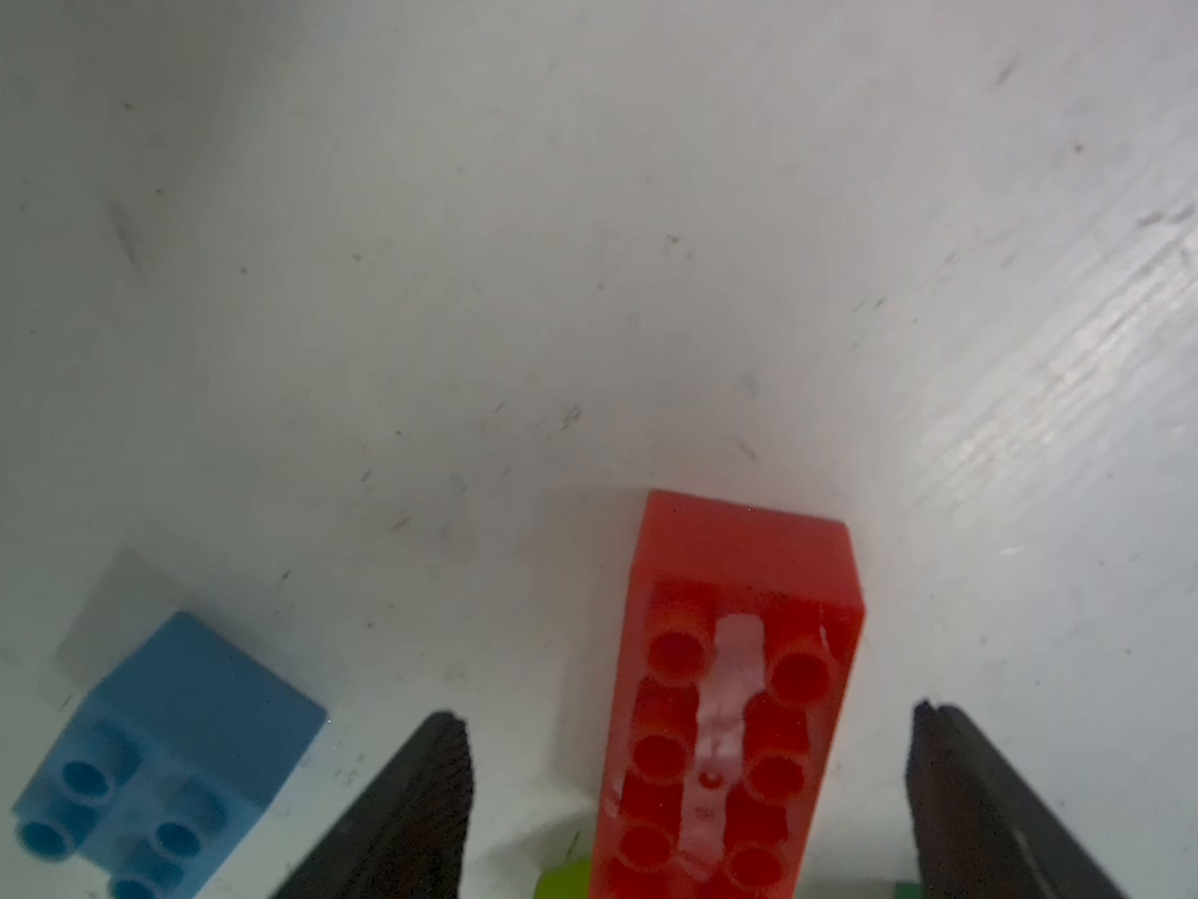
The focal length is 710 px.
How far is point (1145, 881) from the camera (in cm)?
12.7
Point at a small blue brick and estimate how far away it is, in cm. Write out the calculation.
Location: (170, 761)
Opposite edges: (76, 708), (248, 831)
Span in the image = sqrt((248 - 76)**2 + (831 - 708)**2) = 211 px
Physical span ~ 3.1 cm
Distance = focal length * physical span / span in the image = 710 * 3.1 / 211 = 10.4 cm
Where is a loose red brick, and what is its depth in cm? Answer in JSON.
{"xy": [735, 740], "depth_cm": 9.9}
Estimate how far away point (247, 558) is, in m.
0.119
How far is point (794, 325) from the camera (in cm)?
10.1
